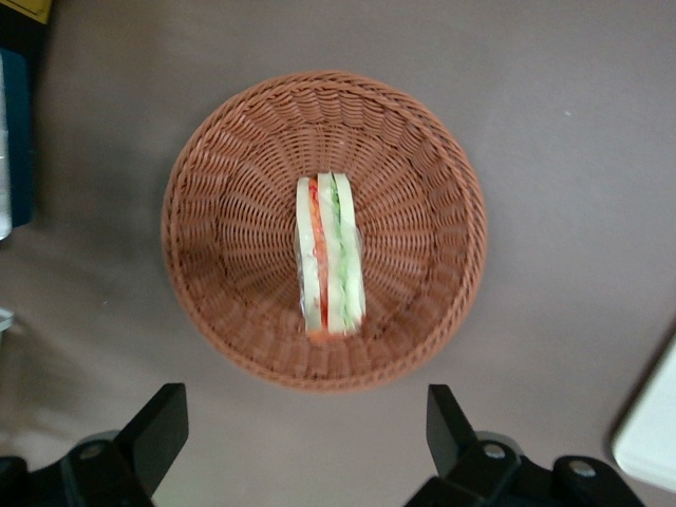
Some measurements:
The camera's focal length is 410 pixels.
Q: Given that the tray seen at (651, 433) won't move, must the sandwich go left or right to reach it?
A) left B) right
A: B
Q: Assuming the basket seen at (228, 232) stays put, should the tray seen at (651, 433) be carried down or up in the picture to reach it?
A) up B) down
A: A
Q: Which way across the photo must the tray seen at (651, 433) be dragged so that it reaches the basket seen at (228, 232)? Choose right or left.
A) left B) right
A: A
Q: If the robot picked up the tray seen at (651, 433) and carried it over to the sandwich, would it move up or down in the image?
A) down B) up
A: B
Q: Is the basket seen at (228, 232) narrow enough to go between the gripper's fingers at their full opening of 50 centimetres?
A) Yes B) No
A: A
